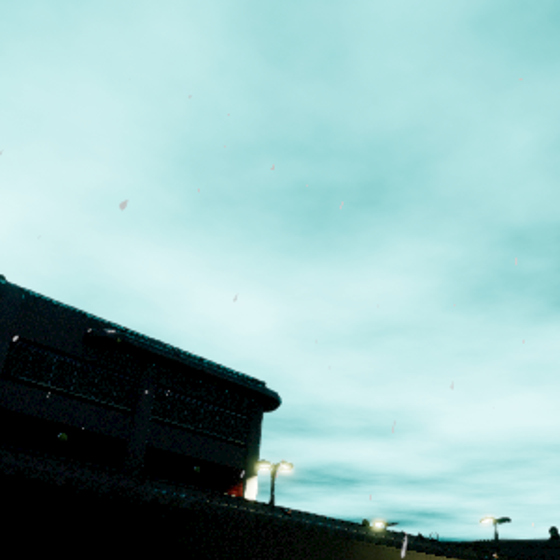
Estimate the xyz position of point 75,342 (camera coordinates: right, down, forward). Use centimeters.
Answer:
(-1012, 313, 2934)

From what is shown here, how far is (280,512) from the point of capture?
24.4 feet

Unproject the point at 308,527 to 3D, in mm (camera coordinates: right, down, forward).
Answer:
(358, 3179, 7643)

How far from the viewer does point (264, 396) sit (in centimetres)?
3589

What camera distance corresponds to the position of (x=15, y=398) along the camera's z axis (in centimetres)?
2643

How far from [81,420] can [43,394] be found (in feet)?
7.28

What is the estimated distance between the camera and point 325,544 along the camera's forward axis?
780 centimetres

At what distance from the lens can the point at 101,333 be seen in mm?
29463

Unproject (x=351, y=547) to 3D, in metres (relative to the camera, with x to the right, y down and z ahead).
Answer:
(0.97, 3.66, 8.14)

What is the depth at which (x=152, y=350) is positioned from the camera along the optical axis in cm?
3088

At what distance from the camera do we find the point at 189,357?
34.3m

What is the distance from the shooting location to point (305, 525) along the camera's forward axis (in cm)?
761

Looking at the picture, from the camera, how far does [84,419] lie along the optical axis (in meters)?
28.5
